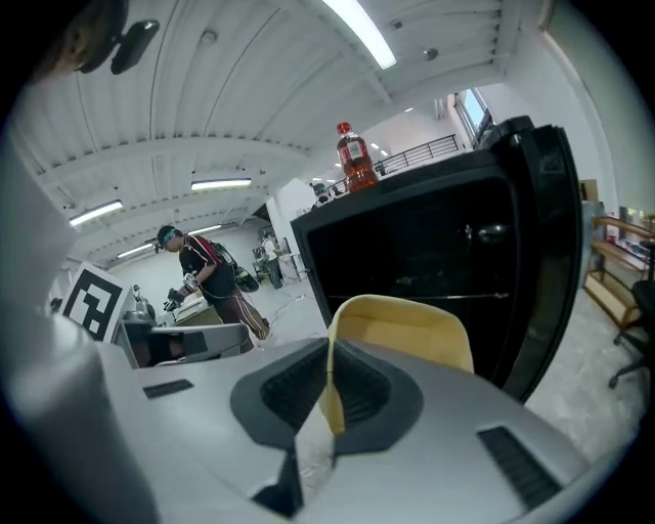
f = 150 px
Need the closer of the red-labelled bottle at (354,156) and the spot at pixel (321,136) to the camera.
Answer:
The red-labelled bottle at (354,156)
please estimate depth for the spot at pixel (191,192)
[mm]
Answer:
About 2526 mm
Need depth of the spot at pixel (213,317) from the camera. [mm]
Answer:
About 1058 mm
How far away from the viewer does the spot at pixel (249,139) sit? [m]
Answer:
About 1.913 m
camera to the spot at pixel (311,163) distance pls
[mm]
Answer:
About 3073 mm
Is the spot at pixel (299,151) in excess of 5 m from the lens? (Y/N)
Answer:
N
